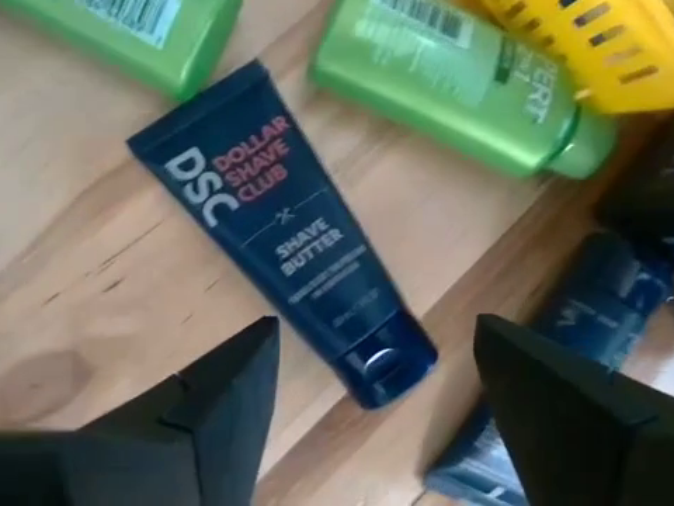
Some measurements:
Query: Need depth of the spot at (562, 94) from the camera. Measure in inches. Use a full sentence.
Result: The distance from the camera to the spot at (562, 94) is 5.4 inches.
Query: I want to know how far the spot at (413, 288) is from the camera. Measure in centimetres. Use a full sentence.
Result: The range from the camera to the spot at (413, 288) is 15.1 centimetres.
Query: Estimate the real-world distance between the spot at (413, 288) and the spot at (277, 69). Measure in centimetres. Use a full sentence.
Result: The direct distance between the spot at (413, 288) and the spot at (277, 69) works out to 8.2 centimetres.
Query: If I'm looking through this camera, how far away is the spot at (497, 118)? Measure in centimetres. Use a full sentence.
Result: The range from the camera to the spot at (497, 118) is 13.3 centimetres.
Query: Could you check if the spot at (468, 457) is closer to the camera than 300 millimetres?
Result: yes
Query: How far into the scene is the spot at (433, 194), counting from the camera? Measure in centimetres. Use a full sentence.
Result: The camera is separated from the spot at (433, 194) by 15.3 centimetres.
